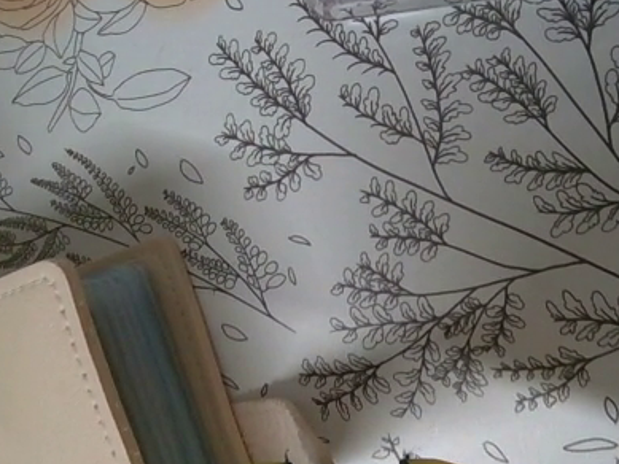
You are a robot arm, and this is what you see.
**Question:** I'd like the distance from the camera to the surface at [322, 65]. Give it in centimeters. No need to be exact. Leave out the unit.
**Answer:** 12

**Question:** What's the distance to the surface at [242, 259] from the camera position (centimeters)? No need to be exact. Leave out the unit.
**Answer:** 14

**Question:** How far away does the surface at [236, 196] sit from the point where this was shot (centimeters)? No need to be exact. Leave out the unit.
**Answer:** 14

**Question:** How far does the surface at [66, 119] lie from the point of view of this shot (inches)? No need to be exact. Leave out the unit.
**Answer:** 6

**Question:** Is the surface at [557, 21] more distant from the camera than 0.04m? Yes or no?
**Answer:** yes

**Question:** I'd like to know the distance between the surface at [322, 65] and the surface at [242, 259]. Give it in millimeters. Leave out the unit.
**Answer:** 44

